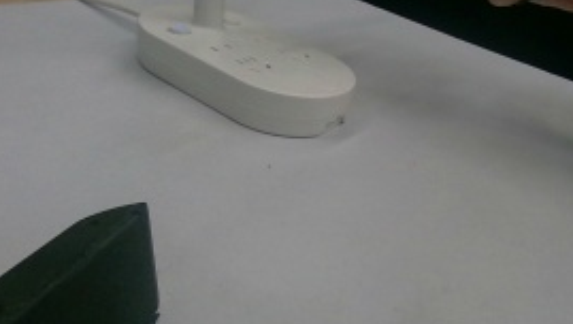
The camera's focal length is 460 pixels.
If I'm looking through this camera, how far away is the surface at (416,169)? 29.8 cm.
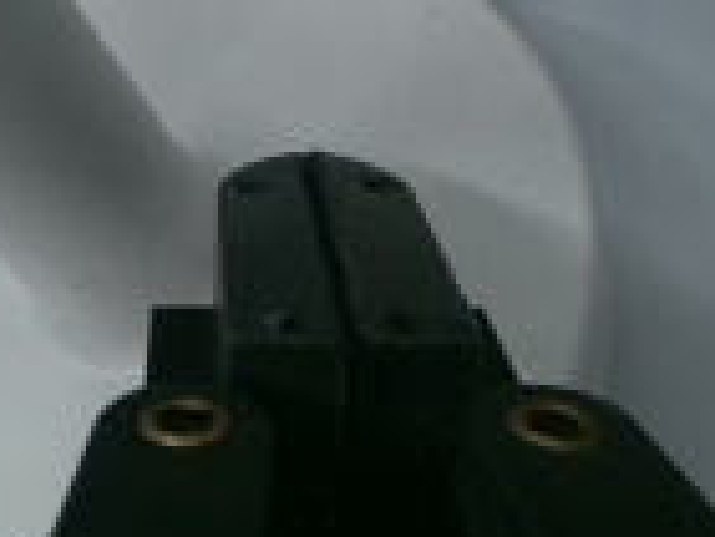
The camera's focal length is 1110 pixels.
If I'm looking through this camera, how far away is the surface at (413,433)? 7.3 cm.
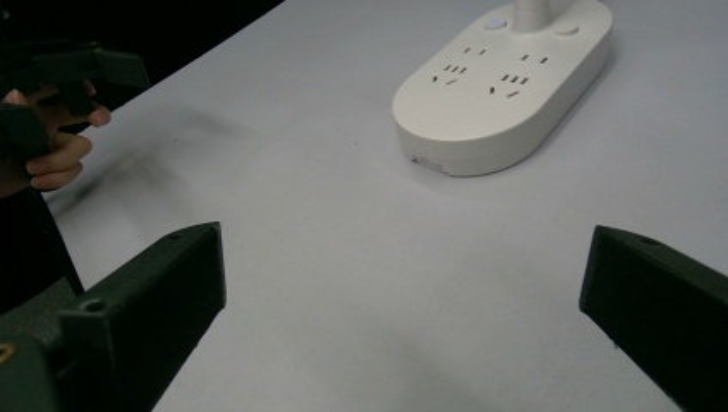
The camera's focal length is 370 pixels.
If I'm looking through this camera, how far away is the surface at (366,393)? 16.6 cm.
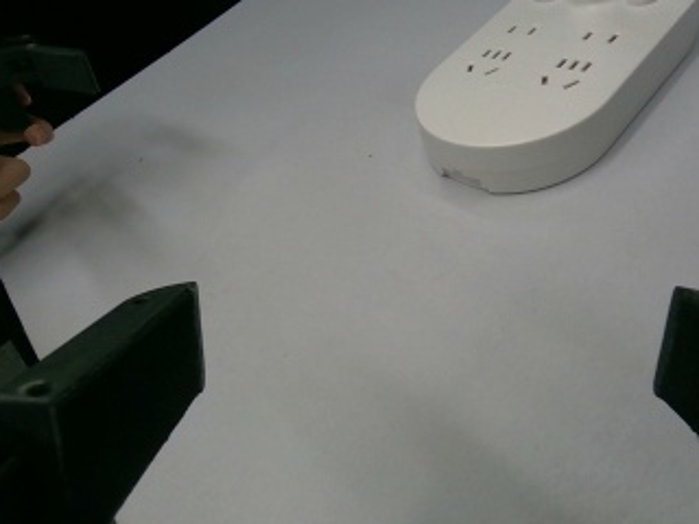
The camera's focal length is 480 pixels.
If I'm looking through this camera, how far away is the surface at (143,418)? 7.4 cm.
